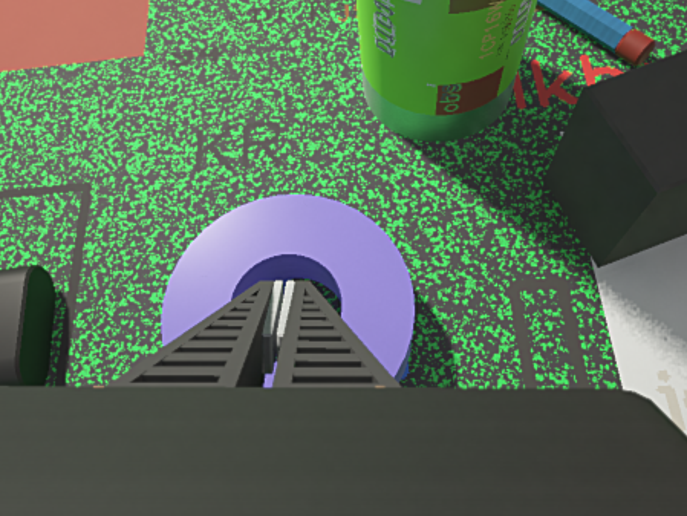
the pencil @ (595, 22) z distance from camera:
212 millimeters
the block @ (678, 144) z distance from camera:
147 millimeters
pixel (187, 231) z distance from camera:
202 millimeters
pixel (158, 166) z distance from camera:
213 millimeters
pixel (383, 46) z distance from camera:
177 millimeters
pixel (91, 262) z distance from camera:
200 millimeters
